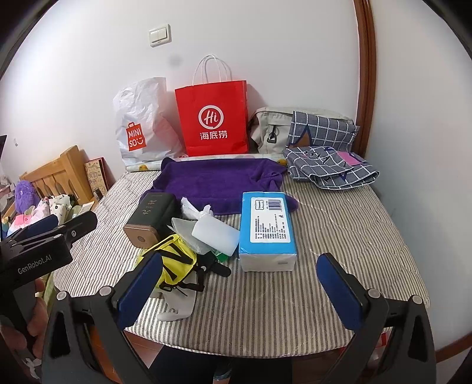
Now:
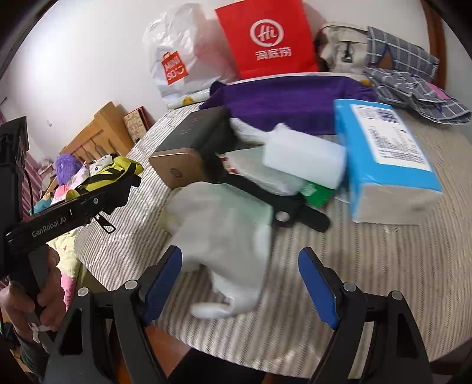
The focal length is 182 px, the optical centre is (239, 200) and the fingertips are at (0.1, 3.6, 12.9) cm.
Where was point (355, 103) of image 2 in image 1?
[255, 196]
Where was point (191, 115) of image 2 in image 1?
[149, 194]
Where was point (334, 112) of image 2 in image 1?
[241, 201]
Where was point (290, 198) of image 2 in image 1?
[207, 258]
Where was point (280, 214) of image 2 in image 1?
[203, 267]
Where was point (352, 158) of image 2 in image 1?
[239, 238]
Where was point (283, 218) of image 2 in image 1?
[204, 268]
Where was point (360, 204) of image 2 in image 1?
[242, 263]
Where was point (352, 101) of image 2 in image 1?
[254, 193]
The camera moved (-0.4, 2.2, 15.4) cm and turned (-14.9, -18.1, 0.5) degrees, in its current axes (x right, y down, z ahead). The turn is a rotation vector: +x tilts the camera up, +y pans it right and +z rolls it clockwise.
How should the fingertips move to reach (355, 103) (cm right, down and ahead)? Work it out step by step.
Match in image 1: (255, 196)
Lens distortion: too large to triangulate
Estimated depth ≈ 17.3 cm
Right of the camera ≈ 14.7 cm
Down from the camera ≈ -12.4 cm
Offset = (right, down, depth) − fingertips = (14.7, -12.4, 17.3) − (0.1, 3.6, 12.9) = (14.6, -16.0, 4.4) cm
Between the fingers? no
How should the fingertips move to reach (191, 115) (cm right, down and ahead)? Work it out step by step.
Match in image 1: (149, 194)
Lens distortion: too large to triangulate
Estimated depth ≈ 26.5 cm
Right of the camera ≈ -7.8 cm
Down from the camera ≈ -13.8 cm
Offset = (right, down, depth) − fingertips = (-7.8, -13.8, 26.5) − (0.1, 3.6, 12.9) = (-7.9, -17.4, 13.6) cm
Between the fingers? no
